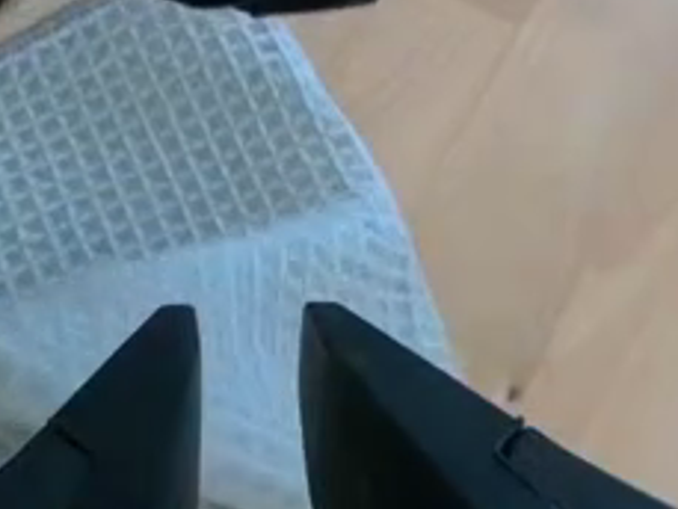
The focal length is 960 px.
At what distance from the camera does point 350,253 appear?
26.2 cm
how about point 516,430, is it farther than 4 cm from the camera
yes
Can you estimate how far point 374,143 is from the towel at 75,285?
9.8 cm
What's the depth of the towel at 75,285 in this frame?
24.3 cm
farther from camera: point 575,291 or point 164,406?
point 575,291
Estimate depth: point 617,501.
7.0 cm
